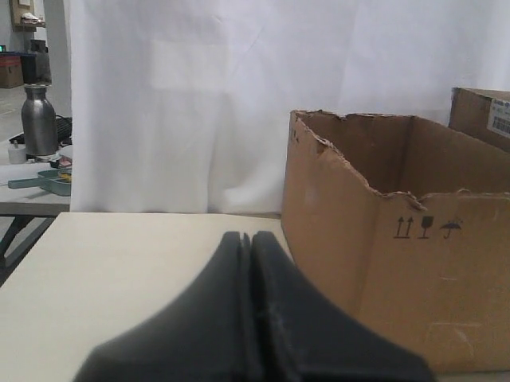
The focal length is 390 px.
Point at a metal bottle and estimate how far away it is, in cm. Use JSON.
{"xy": [37, 111], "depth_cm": 93.9}
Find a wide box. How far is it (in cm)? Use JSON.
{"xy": [480, 111], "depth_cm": 49.7}
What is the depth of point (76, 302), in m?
0.459
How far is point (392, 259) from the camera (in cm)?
32.0
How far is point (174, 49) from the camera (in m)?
0.579
